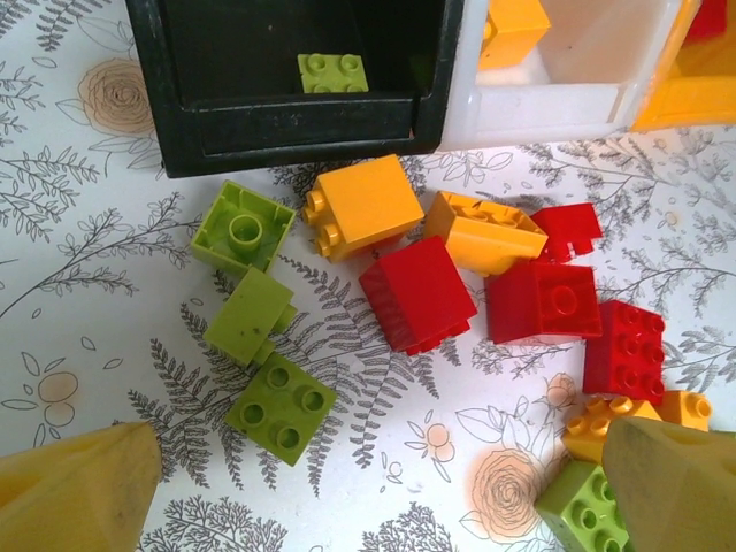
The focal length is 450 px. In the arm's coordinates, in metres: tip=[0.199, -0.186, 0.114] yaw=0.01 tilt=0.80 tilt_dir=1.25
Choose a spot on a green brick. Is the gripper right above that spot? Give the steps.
Green brick: at (282, 408)
Going straight down, the gripper lands at: (310, 428)
Gap right in the image ≈ -0.011 m
Gap up in the image ≈ 0.007 m
Image right, in the arm's axes = (cos(yaw), sin(yaw)) = (cos(0.01), sin(0.01)) = (1.000, 0.010)
Image up, in the arm's axes = (-sin(yaw), cos(yaw)) = (-0.010, 1.000)
Move = gap right × image right + gap up × image up = -0.011 × (1.000, 0.010) + 0.007 × (-0.010, 1.000) = (-0.011, 0.007) m
Goal = tip + move = (0.199, -0.186) + (-0.011, 0.007) = (0.188, -0.179) m
Length of the move = √((-0.011)² + 0.007²) = 0.013 m
Lined up (within 0.02 m)? 0.013 < 0.02, so yes
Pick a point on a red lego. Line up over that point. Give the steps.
Red lego: at (415, 290)
Going straight down, the gripper lands at: (310, 428)
Gap right in the image ≈ 0.040 m
Gap up in the image ≈ 0.054 m
Image right, in the arm's axes = (cos(yaw), sin(yaw)) = (cos(0.01), sin(0.01)) = (1.000, 0.010)
Image up, in the arm's axes = (-sin(yaw), cos(yaw)) = (-0.010, 1.000)
Move = gap right × image right + gap up × image up = 0.040 × (1.000, 0.010) + 0.054 × (-0.010, 1.000) = (0.039, 0.054) m
Goal = tip + move = (0.199, -0.186) + (0.039, 0.054) = (0.238, -0.132) m
Length of the move = √(0.039² + 0.054²) = 0.067 m
Lined up before the move (within 0.02 m)? 0.067 ≥ 0.02, so no
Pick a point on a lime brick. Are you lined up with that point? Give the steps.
Lime brick: at (326, 74)
Going straight down, the gripper lands at: (310, 428)
Gap right in the image ≈ 0.001 m
Gap up in the image ≈ 0.158 m
Image right, in the arm's axes = (cos(yaw), sin(yaw)) = (cos(0.01), sin(0.01)) = (1.000, 0.010)
Image up, in the arm's axes = (-sin(yaw), cos(yaw)) = (-0.010, 1.000)
Move = gap right × image right + gap up × image up = 0.001 × (1.000, 0.010) + 0.158 × (-0.010, 1.000) = (-0.001, 0.158) m
Goal = tip + move = (0.199, -0.186) + (-0.001, 0.158) = (0.198, -0.028) m
Length of the move = √((-0.001)² + 0.158²) = 0.158 m
Lined up (within 0.02 m)? 0.158 ≥ 0.02, so no
